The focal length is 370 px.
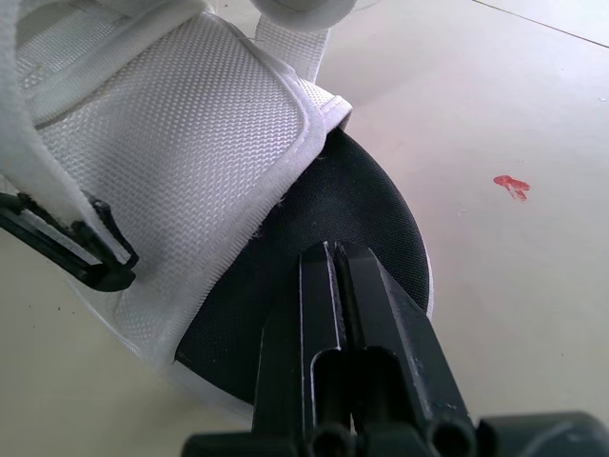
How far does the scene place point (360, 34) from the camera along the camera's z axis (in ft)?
0.654

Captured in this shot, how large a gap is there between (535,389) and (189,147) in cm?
10.0

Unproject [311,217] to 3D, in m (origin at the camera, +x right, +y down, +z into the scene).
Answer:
(0.002, -0.003, 0.106)

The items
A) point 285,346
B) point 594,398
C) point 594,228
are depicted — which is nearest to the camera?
point 285,346

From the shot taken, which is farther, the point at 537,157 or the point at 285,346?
the point at 537,157

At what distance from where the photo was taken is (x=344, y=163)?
11.6 cm

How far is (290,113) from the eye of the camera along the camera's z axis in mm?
93

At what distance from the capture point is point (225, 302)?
0.092 m

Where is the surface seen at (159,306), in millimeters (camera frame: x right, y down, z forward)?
(-33, 17, 83)

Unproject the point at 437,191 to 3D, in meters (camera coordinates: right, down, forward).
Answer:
(0.045, -0.013, 0.128)

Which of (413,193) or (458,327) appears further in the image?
(413,193)

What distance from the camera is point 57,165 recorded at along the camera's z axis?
7.0cm

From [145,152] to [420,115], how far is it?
0.115 meters

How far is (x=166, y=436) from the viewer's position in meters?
0.083

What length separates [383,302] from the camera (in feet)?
0.216

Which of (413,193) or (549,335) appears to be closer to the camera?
(549,335)

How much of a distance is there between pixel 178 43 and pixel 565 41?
0.632 ft

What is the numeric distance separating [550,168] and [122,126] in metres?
0.139

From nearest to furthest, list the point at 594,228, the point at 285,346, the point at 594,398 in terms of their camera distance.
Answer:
1. the point at 285,346
2. the point at 594,398
3. the point at 594,228

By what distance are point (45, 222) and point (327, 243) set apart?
61 millimetres

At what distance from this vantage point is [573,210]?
0.122 meters

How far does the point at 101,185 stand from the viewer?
7.8 centimetres

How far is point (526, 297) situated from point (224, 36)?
0.109 metres
